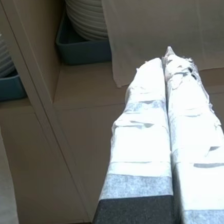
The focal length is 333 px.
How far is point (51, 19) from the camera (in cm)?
50.4
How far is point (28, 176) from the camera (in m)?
0.575
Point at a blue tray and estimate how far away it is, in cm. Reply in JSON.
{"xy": [78, 47], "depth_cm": 51.6}
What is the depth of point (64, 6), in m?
0.575
